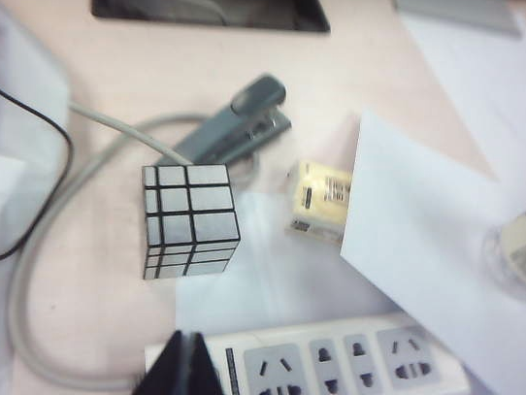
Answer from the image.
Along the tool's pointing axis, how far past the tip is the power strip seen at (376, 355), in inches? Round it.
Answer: 5 inches
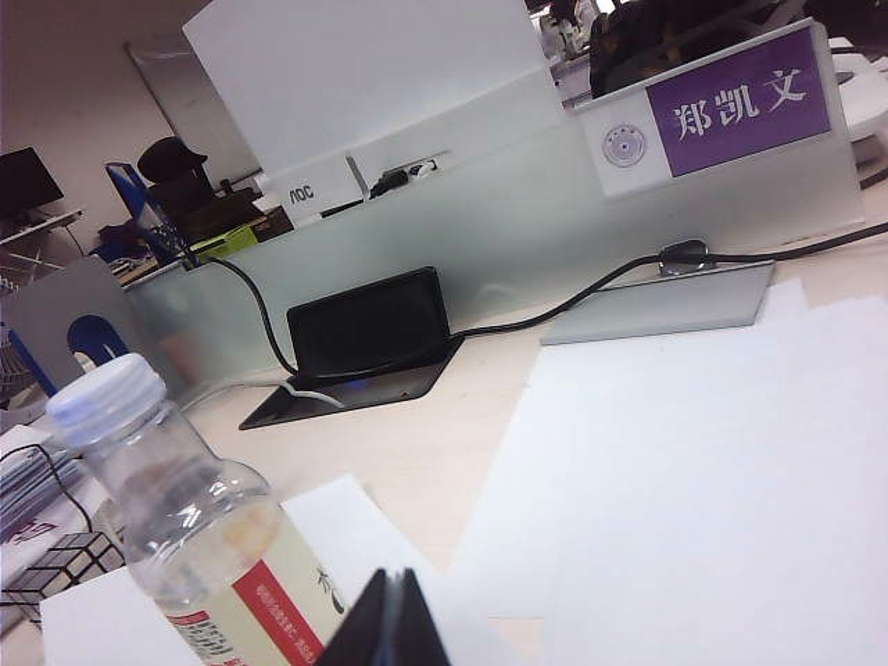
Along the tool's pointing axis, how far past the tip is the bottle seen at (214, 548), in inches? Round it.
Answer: 4 inches
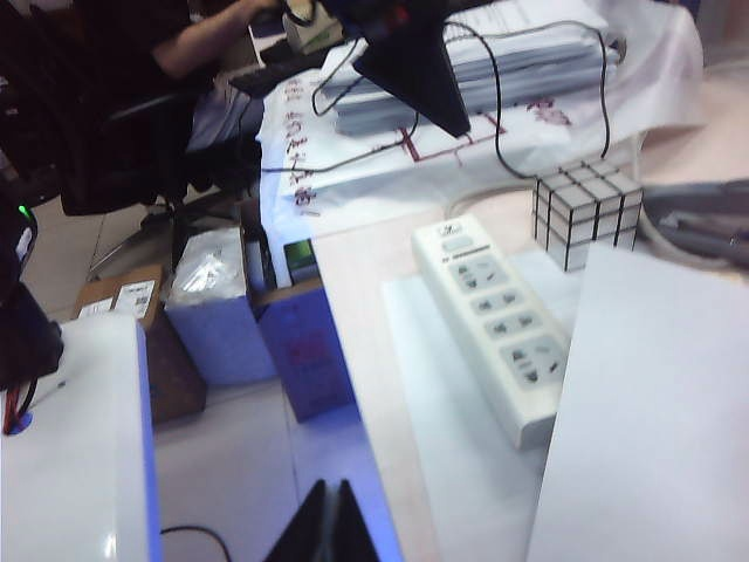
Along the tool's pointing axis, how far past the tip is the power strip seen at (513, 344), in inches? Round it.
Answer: 8 inches
